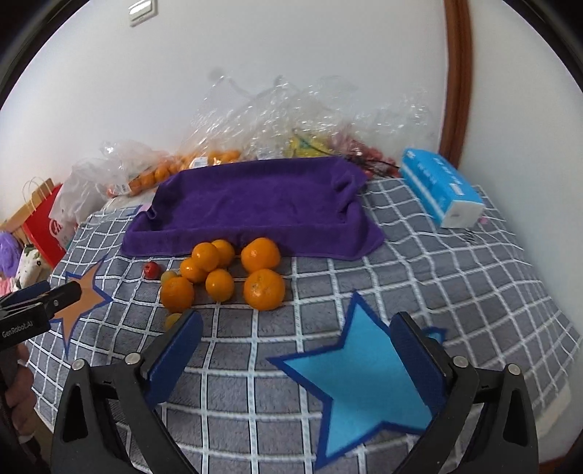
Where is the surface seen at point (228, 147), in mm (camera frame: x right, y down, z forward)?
(-153, -231, 460)

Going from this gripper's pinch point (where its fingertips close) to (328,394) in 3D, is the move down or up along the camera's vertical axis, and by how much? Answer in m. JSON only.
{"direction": "down", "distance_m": 0.082}

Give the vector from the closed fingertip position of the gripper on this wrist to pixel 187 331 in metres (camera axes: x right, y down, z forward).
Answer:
(-0.051, 0.002, -0.039)

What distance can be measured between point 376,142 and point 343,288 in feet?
1.284

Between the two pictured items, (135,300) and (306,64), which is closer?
(135,300)

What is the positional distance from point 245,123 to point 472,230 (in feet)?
1.623

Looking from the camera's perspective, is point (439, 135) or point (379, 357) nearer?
point (379, 357)

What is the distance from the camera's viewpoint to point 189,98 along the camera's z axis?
1.382 feet

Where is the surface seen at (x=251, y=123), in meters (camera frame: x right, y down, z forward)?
(-0.096, -0.273, 0.433)

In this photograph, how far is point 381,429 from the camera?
0.420 ft

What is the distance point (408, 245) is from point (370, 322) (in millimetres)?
122

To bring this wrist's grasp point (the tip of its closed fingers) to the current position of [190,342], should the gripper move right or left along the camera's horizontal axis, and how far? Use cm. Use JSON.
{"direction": "left", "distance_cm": 5.1}

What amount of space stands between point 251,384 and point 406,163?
407 millimetres

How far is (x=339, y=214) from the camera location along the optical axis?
294mm

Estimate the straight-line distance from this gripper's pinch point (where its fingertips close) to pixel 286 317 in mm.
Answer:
92

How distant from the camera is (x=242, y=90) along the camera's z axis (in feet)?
1.220

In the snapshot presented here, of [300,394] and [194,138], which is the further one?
[194,138]

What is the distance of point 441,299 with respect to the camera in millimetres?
204

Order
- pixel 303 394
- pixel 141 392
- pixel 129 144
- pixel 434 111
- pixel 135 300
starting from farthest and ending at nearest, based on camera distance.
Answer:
pixel 434 111
pixel 129 144
pixel 135 300
pixel 303 394
pixel 141 392

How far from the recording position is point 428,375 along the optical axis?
0.065m

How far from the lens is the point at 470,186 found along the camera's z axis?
273mm

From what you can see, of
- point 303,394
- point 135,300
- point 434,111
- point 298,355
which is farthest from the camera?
point 434,111

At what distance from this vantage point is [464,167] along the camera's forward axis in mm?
462

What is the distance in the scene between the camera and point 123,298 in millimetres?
229

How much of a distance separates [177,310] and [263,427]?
0.148 meters

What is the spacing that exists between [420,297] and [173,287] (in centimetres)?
26.1

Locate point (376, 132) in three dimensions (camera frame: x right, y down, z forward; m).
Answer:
(0.194, -0.278, 0.463)
